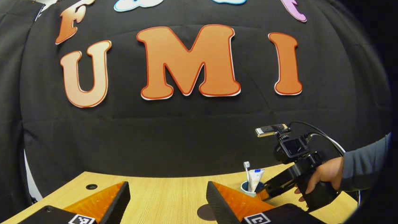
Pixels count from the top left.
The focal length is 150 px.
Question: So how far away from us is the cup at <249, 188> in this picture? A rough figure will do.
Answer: Somewhere near 39 centimetres.

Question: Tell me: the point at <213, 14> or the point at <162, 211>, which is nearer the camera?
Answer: The point at <162, 211> is nearer the lens.

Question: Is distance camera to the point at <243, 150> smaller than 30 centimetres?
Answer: no

